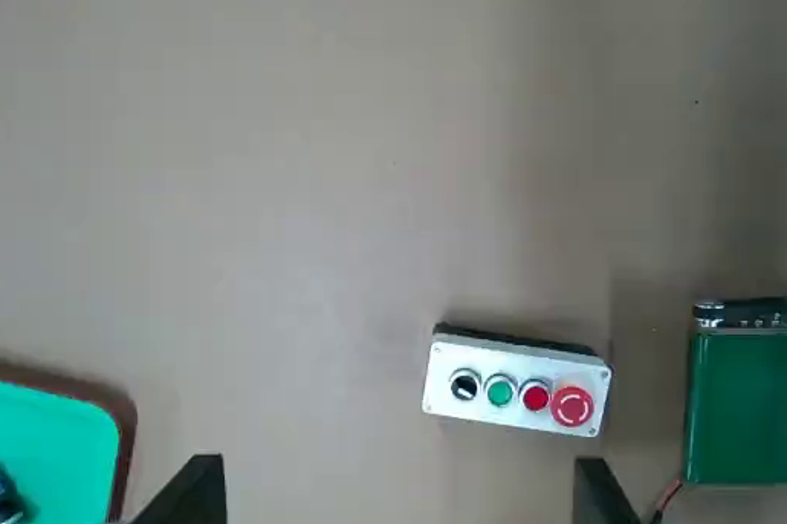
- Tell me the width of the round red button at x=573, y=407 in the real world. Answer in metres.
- about 0.037 metres
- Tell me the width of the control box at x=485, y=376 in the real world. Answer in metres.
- about 0.081 metres
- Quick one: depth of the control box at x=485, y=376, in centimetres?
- about 55.4 centimetres
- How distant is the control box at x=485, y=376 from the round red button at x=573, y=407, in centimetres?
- about 8.5 centimetres
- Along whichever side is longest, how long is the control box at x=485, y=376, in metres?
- about 0.169 metres
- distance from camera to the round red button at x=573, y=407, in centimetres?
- about 53.7 centimetres
